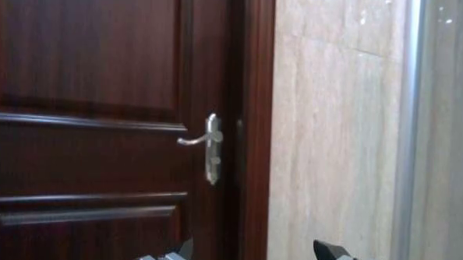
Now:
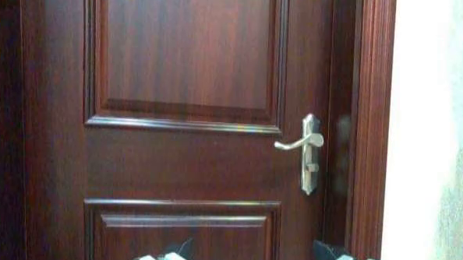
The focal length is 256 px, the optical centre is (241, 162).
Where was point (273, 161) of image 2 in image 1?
[180, 156]
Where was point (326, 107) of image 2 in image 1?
[227, 107]
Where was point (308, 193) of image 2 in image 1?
[212, 183]
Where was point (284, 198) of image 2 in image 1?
[190, 188]
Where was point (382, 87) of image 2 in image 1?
[266, 93]
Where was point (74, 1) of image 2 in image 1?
out of view
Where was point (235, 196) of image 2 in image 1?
[145, 188]
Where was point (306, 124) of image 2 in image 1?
[209, 122]
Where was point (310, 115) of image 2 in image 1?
[213, 115]
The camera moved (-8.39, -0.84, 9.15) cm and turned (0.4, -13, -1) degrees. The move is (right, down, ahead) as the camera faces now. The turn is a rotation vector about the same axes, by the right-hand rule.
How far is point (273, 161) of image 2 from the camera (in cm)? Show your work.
Match in image 1: (180, 156)
Lens distortion: small
Corrected for the turn = (180, 156) rotated by (-0.4, 13, 1) degrees = (239, 157)
Shift in x = 239 - 273 = -34 px
Pixels from centre = 239 - 241 = -2 px
Depth = (focal length * move right - pixels from centre * move ahead) / shift = (256 * (-8.39) - (-2) * 9.15) / (-34) = (-2147.84 - (-18.3)) / (-34) = -2129.54 / (-34) = 62.6 cm
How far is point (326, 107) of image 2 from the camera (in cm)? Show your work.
Match in image 1: (227, 107)
Lens distortion: small, but non-square pixels can throw off triangulation
Depth ~ 63.6 cm
